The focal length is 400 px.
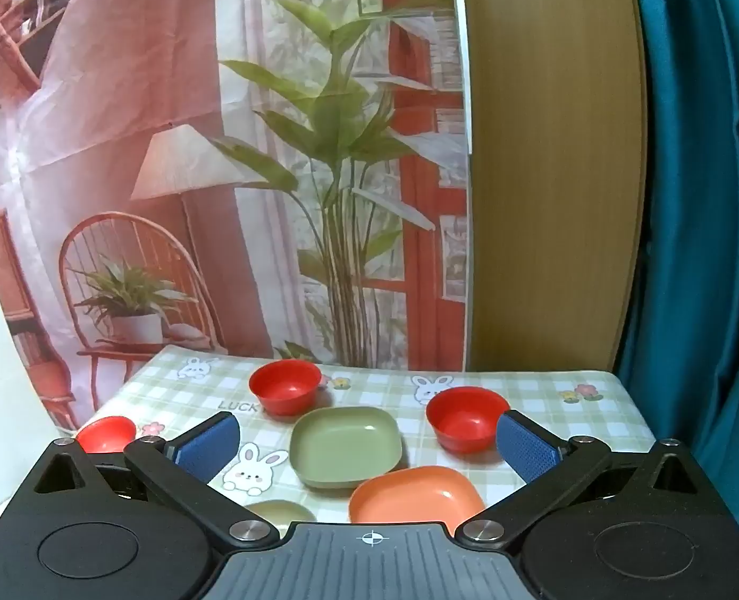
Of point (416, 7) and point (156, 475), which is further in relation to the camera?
point (416, 7)

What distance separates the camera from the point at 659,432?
53.1 centimetres

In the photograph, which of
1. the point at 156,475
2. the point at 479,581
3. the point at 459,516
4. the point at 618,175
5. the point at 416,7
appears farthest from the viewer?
the point at 618,175

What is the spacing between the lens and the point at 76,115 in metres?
0.583

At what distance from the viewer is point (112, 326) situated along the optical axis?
2.716ft

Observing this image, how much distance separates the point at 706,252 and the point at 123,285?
3.630ft

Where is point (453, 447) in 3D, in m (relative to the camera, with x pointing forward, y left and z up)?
(0.498, -0.113, -0.196)

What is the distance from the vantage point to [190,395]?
2.174 ft

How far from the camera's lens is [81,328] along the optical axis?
0.825 metres

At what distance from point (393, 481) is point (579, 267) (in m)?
0.479

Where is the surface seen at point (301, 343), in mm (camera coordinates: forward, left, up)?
(803, 138, -87)

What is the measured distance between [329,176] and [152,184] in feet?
1.125

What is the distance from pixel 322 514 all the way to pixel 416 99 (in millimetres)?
597

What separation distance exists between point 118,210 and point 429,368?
701 mm

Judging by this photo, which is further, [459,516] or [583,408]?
[583,408]

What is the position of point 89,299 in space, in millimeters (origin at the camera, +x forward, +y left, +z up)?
(784, 669, 11)

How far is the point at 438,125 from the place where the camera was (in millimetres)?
573

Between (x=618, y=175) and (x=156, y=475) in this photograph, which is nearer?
(x=156, y=475)

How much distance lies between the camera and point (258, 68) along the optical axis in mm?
554

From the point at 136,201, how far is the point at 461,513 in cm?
75.9

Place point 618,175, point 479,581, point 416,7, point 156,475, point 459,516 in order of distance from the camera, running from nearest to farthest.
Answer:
point 479,581, point 156,475, point 459,516, point 416,7, point 618,175

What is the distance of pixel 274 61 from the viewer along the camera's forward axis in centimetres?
54.8

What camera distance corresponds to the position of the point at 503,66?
0.548m
